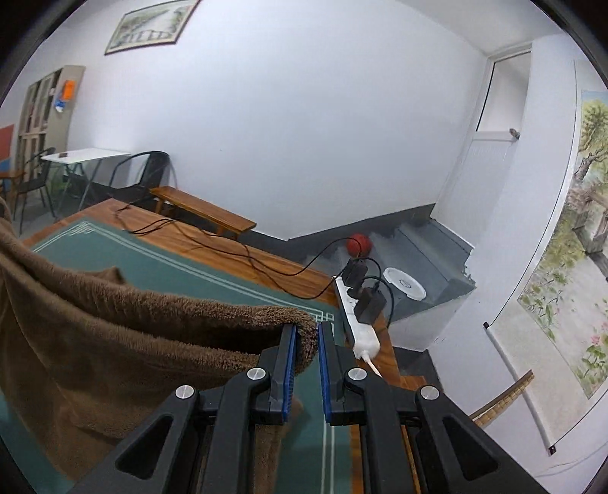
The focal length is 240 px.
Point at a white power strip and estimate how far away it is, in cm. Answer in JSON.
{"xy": [366, 345], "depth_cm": 42.8}
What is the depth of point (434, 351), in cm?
122.9
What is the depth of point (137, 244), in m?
0.471
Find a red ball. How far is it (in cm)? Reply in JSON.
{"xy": [353, 247], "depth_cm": 199.6}
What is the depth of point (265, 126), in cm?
171.0
